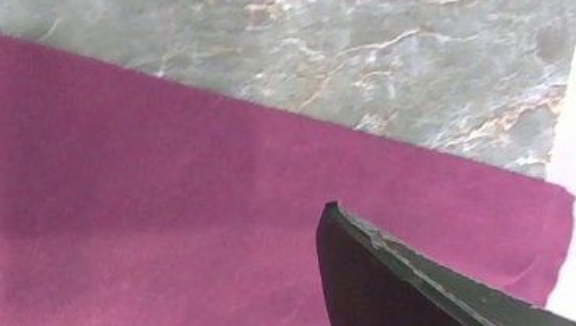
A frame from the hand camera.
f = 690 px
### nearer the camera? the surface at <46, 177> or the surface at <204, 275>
The surface at <46, 177>.

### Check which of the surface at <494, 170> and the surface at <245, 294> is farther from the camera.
The surface at <494, 170>.

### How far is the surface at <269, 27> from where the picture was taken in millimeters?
181 millimetres.

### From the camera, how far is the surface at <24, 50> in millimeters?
143 millimetres.

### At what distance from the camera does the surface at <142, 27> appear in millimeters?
160 millimetres.

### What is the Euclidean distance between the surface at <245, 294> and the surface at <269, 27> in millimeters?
74 millimetres.

